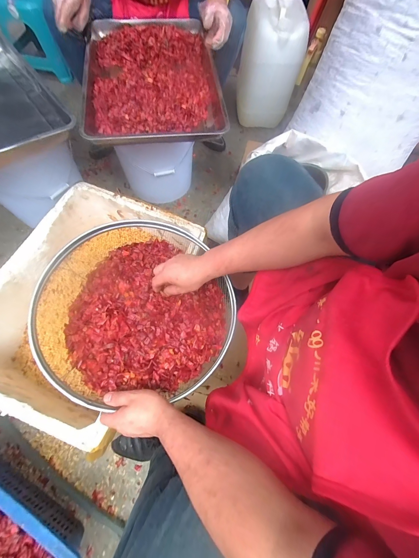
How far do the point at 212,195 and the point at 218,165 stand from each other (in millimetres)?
205

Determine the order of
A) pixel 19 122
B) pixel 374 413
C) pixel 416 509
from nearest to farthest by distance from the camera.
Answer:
pixel 416 509, pixel 374 413, pixel 19 122

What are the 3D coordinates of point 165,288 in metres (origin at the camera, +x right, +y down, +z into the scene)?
(-0.096, 0.021, 0.522)

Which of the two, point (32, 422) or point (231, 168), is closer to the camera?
point (32, 422)

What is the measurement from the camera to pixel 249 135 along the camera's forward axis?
1292mm

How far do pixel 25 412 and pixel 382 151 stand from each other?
1.391 metres

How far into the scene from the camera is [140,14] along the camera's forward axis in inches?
33.96

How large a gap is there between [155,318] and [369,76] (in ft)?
3.387

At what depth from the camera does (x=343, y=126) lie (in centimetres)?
89.1

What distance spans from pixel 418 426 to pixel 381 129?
3.525 ft

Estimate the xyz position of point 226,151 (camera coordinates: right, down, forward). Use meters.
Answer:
(0.088, -0.657, 1.236)

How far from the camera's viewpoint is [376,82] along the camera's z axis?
79.7 centimetres

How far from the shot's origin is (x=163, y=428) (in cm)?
36.7

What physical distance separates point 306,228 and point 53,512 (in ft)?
2.846

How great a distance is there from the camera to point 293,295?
0.457 m

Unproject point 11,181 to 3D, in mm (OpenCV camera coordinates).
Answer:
(-595, -293, 723)

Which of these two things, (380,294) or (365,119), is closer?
(380,294)

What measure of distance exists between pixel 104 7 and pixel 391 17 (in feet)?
2.990

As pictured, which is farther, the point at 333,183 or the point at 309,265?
the point at 333,183

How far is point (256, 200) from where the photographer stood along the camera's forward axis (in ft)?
1.581

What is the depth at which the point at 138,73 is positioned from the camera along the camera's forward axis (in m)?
0.679

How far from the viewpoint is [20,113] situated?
687 millimetres

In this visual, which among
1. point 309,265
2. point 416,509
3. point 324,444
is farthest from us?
point 309,265
